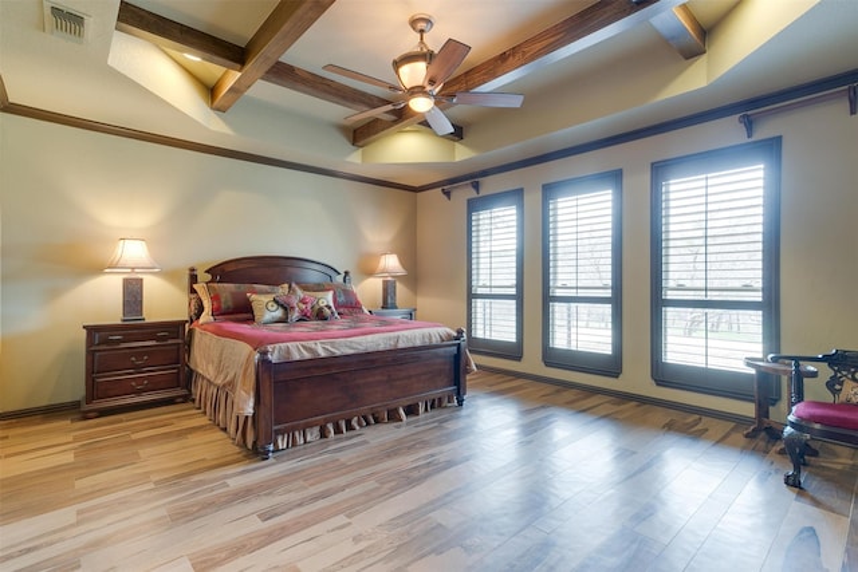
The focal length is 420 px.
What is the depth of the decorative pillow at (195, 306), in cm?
433.6
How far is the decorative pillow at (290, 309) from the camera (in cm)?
421.5
